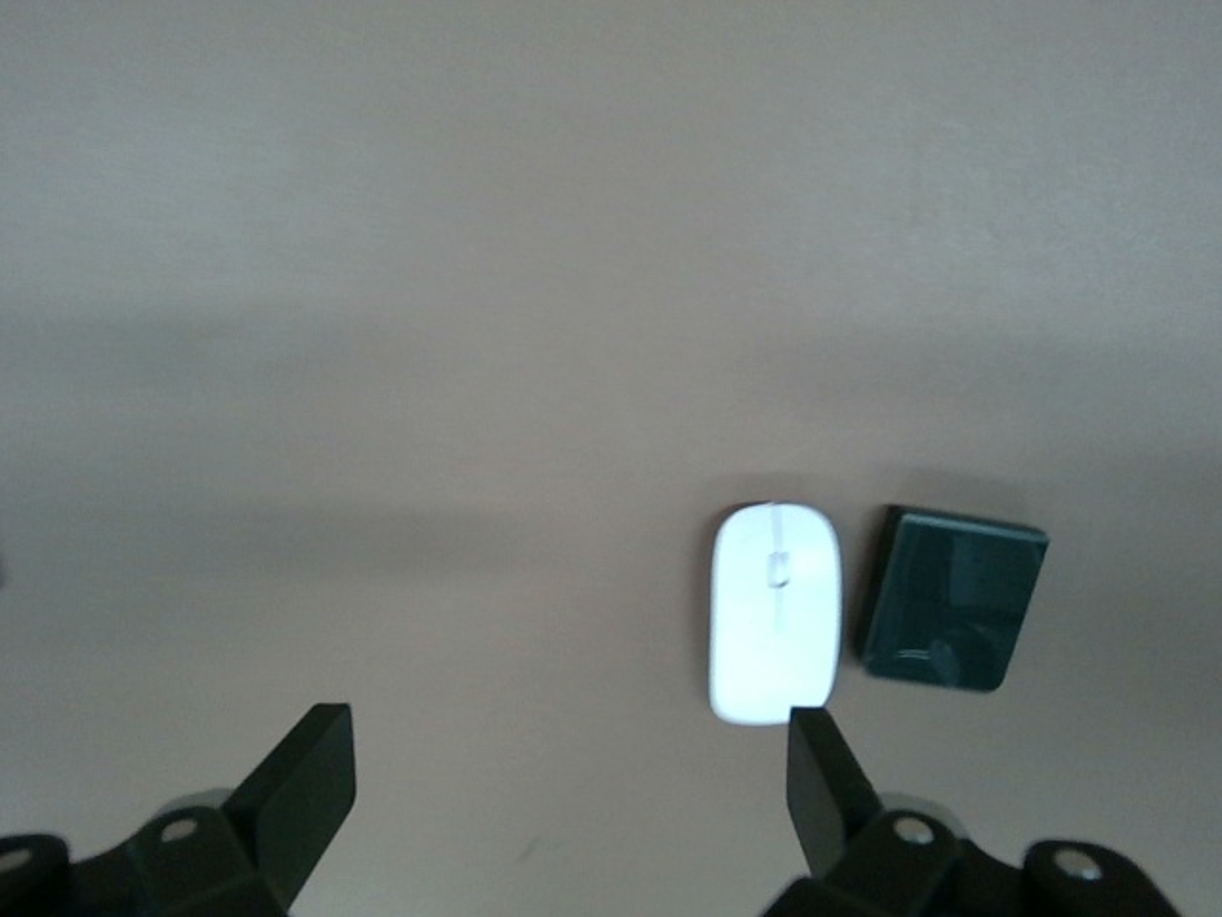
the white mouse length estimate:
107 mm
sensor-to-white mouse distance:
334 mm
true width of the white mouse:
57 mm
